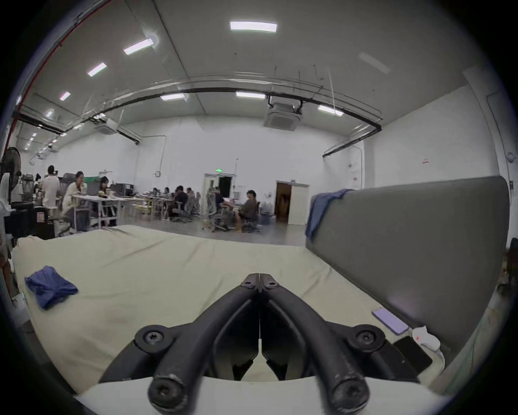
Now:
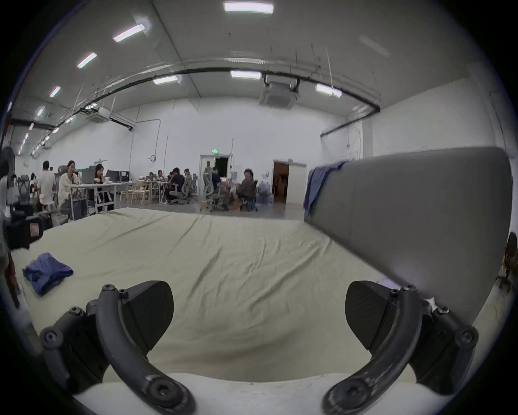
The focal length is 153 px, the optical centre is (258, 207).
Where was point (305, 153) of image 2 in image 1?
[307, 173]
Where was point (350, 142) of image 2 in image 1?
[352, 162]
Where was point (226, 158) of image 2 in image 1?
[229, 178]
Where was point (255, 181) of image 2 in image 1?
[257, 203]
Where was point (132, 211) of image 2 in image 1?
[135, 230]
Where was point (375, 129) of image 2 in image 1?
[377, 148]
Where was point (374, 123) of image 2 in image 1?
[375, 142]
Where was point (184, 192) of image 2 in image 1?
[187, 210]
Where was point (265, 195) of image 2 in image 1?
[267, 215]
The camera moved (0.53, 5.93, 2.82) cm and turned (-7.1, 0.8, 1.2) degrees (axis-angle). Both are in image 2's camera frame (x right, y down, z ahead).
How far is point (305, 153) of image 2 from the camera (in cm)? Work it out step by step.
Same point in image 1: (307, 173)
Lens distortion: small
Corrected for the turn = (307, 173) rotated by (7.1, -0.8, -1.2) degrees = (305, 152)
Disparity in y = 152 - 153 = -1 px, too small to triangulate
Depth ≈ 719.9 cm
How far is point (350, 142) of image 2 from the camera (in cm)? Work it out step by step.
Same point in image 1: (352, 162)
Lens distortion: too large to triangulate
Depth ≈ 695.1 cm
